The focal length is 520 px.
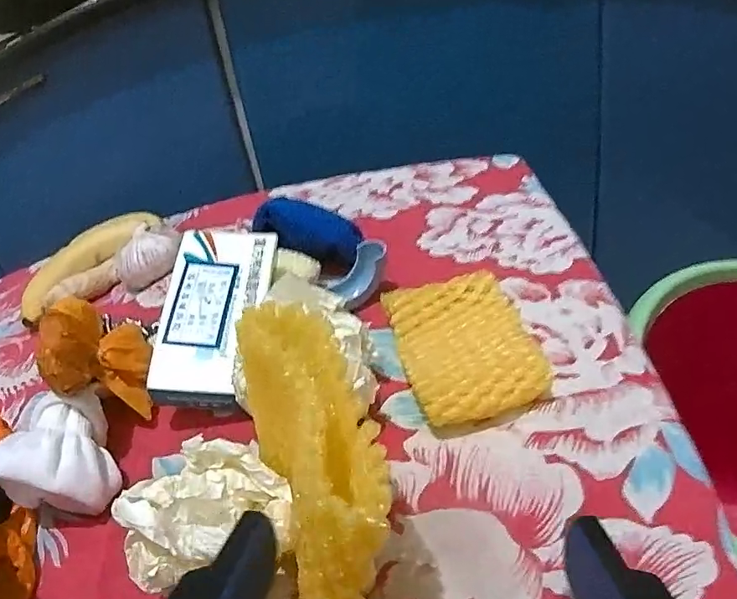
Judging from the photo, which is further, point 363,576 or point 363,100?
point 363,100

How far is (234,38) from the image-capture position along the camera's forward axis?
0.517m

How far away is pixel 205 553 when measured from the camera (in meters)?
0.126

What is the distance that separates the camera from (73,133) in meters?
0.526

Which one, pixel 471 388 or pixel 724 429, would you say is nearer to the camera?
pixel 471 388

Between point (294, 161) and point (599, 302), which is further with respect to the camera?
point (294, 161)

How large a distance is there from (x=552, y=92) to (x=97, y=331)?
60.6cm

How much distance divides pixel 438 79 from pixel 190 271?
1.506ft

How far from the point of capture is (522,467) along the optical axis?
0.565ft

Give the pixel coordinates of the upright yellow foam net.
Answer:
(332, 477)

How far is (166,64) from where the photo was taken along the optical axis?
0.516 m

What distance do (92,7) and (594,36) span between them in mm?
603

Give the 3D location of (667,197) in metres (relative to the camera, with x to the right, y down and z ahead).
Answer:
(0.474, -0.184, 0.723)

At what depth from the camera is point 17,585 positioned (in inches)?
6.06

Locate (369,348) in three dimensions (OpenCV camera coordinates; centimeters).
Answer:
(0.0, 2.0, 20.6)

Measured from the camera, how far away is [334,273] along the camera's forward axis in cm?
30.9

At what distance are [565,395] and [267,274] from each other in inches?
5.77

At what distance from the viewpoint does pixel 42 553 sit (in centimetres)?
17.5
